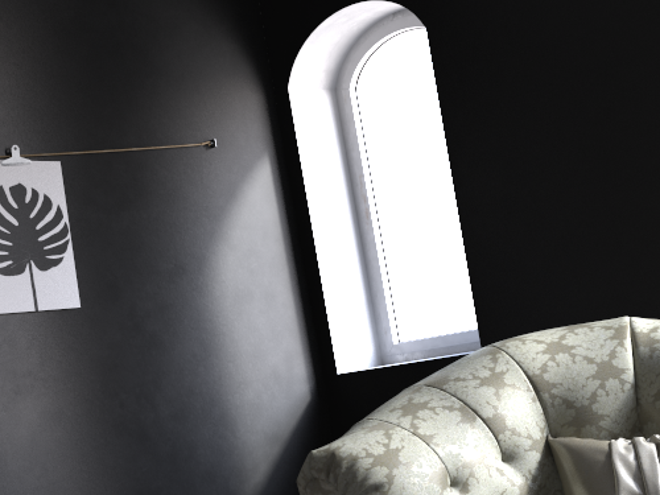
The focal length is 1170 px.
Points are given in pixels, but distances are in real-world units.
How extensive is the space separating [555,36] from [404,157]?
3.77 ft

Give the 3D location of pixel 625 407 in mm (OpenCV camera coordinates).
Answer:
(829, 449, 3283)

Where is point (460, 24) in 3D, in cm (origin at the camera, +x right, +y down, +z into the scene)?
(50, -86, 467)

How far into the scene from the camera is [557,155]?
438 cm

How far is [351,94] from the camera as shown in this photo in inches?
217

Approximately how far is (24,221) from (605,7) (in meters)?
2.23

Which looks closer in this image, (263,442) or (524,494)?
(524,494)

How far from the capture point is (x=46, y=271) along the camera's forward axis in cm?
439

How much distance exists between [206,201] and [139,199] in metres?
0.35

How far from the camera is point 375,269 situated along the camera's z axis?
215 inches

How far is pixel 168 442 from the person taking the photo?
183 inches

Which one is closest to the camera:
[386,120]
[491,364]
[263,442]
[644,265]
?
[491,364]

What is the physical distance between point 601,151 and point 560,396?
1273mm

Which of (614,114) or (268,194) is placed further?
(268,194)

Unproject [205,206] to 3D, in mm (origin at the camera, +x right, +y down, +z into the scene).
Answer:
(-532, -172, 5016)

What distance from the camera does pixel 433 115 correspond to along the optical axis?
17.1 ft

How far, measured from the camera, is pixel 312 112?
544cm

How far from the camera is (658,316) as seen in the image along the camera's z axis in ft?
13.5

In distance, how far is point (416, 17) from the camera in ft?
17.1

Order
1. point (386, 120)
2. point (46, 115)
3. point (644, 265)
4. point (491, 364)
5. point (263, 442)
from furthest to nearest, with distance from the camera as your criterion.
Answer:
point (386, 120) > point (263, 442) > point (46, 115) > point (644, 265) > point (491, 364)

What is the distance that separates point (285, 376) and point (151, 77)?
1402mm

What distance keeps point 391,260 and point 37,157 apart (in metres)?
1.74
